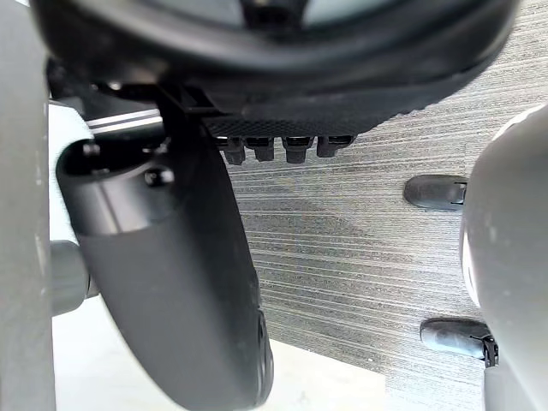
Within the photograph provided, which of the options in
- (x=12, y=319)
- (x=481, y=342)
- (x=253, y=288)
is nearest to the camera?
(x=253, y=288)

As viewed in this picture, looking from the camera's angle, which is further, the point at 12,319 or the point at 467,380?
the point at 467,380

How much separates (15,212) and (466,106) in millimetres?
654

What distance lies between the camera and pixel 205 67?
1.83 inches

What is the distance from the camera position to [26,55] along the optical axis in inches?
5.12

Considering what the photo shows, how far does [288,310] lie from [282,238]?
19.3cm

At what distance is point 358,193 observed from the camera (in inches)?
23.52

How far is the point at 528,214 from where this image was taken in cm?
10.9

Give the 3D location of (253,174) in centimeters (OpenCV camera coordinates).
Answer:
(-7.3, -9.8, 72.3)

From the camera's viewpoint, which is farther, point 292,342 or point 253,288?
point 292,342

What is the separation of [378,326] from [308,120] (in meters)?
0.639

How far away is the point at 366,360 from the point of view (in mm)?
606

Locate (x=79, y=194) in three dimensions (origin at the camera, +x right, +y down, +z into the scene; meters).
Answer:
(-0.032, -0.002, 0.041)

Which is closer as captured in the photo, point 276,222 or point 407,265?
point 407,265

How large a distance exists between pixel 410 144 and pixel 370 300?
358 mm

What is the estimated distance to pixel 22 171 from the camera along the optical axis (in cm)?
13.3

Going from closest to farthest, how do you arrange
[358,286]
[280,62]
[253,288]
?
[280,62], [253,288], [358,286]

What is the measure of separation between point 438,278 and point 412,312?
92 mm

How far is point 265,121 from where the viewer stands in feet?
0.213

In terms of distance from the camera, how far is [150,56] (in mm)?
44

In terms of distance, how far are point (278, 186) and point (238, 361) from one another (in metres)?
0.633

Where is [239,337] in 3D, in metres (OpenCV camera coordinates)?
(-0.010, 0.031, 0.062)

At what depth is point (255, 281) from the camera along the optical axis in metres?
0.076
